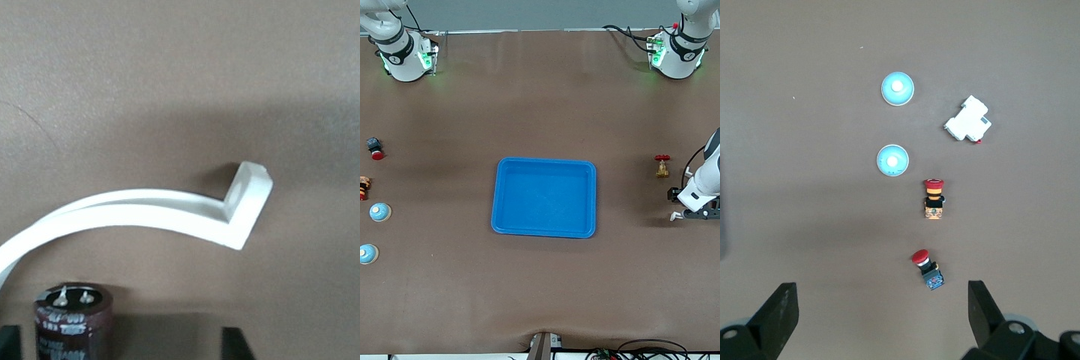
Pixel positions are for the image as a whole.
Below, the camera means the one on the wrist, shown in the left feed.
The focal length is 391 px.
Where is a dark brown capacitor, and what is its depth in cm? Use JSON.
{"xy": [72, 352], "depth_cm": 13.4}
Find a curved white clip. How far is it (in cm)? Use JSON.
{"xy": [112, 216], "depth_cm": 13.1}
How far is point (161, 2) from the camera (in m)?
0.140
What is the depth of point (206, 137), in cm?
14.8
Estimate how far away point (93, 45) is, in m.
0.145
